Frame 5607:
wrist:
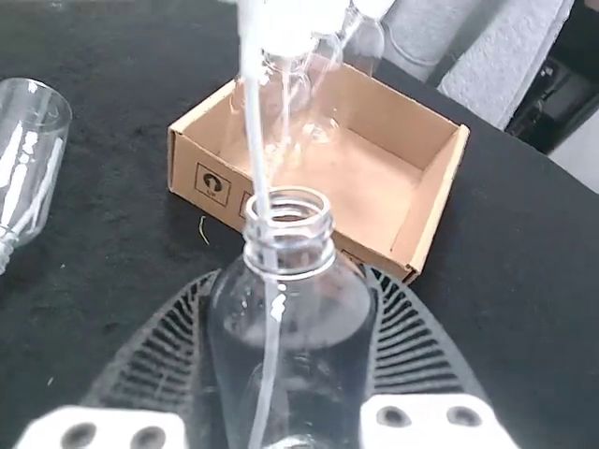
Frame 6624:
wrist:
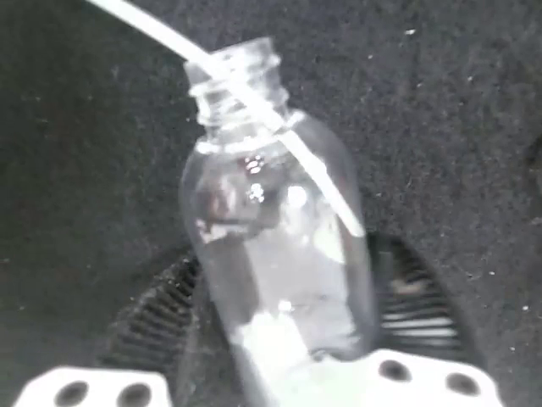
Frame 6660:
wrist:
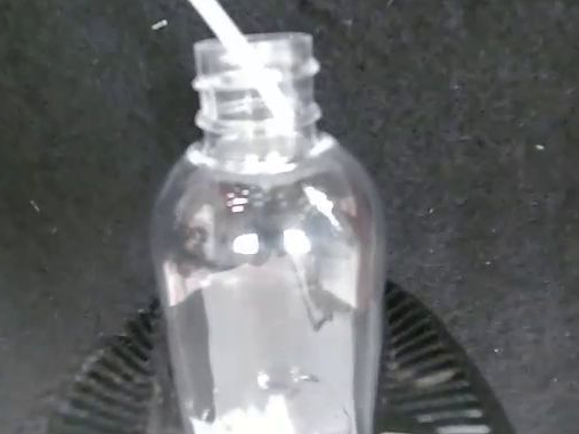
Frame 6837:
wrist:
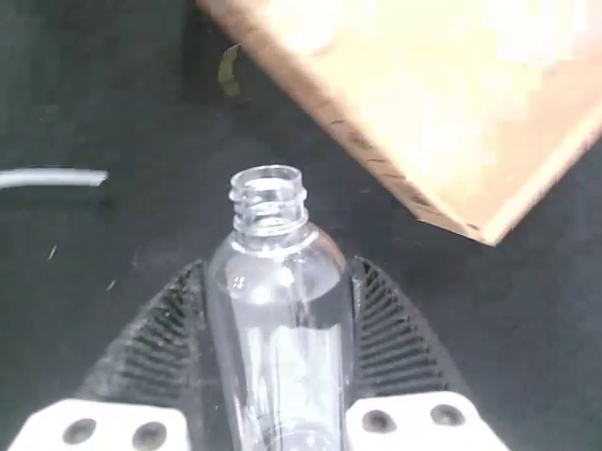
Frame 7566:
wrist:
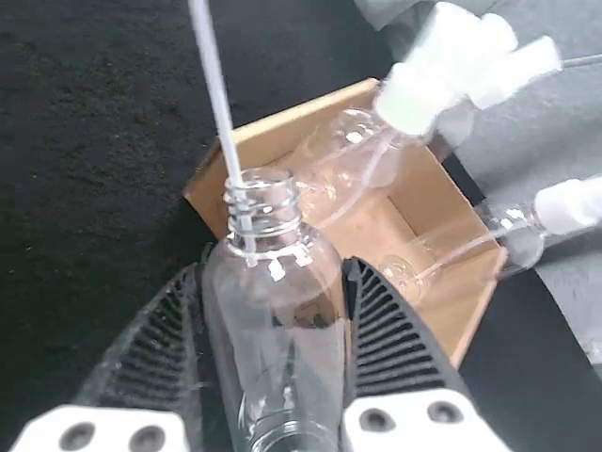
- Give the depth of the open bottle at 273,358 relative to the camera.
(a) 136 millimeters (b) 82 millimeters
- a
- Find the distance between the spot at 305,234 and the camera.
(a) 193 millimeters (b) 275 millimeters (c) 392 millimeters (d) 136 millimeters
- d
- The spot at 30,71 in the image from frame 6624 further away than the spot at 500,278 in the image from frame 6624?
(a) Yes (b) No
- b
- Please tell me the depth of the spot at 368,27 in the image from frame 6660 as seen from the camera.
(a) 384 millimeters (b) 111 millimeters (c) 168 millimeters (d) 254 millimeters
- b
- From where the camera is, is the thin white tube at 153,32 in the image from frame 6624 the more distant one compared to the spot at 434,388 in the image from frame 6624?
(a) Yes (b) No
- a
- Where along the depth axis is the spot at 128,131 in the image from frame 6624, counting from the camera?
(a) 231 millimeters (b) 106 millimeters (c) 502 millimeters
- b
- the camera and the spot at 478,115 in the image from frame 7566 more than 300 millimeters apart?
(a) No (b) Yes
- b
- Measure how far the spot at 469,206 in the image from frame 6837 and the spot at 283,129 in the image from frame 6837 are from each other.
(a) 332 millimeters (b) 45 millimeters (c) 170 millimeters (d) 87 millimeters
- d
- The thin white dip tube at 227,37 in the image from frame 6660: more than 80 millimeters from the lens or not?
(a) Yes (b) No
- a
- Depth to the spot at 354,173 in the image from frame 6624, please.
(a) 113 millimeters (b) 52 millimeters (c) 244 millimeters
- a
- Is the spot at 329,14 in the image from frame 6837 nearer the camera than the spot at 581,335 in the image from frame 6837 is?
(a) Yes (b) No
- a
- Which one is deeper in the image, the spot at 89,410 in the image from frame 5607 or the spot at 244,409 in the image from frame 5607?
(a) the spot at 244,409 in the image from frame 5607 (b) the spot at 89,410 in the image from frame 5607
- a
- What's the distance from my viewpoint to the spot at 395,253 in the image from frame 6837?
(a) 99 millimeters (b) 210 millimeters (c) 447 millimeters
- b
